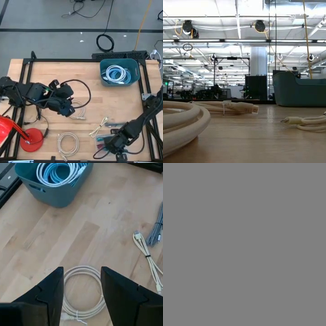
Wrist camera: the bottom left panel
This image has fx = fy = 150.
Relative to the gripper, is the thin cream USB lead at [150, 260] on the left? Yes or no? No
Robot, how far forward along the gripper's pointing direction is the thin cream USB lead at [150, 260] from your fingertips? 27.4 cm ahead.
